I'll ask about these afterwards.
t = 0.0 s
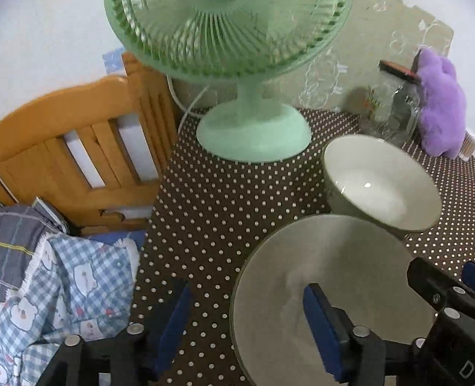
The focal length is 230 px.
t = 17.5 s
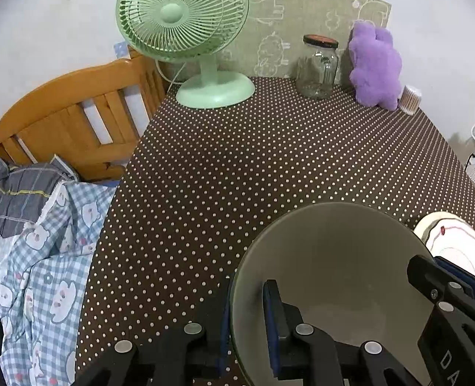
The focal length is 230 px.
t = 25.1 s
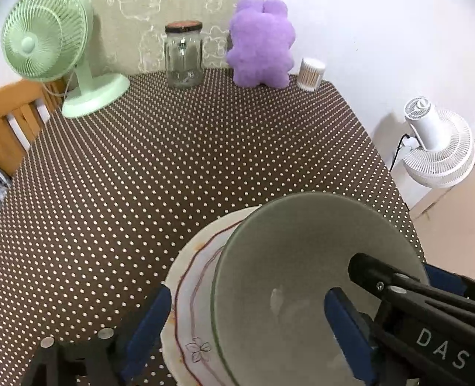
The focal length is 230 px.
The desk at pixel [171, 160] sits 30.0 centimetres from the camera.
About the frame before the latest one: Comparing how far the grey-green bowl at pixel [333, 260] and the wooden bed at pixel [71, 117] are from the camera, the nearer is the grey-green bowl.
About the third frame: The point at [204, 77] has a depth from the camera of 46.2 centimetres.
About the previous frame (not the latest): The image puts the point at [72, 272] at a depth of 38.7 centimetres.
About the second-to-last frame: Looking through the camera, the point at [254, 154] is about 33.2 centimetres away.
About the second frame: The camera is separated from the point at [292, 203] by 27.2 centimetres.
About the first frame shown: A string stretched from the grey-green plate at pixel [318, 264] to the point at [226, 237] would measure 9.8 centimetres.
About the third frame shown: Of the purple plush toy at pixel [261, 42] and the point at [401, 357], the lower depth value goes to the point at [401, 357].
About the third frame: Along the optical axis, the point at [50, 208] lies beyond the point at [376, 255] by 12.5 centimetres.
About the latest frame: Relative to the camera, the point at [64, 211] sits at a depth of 24.1 centimetres.
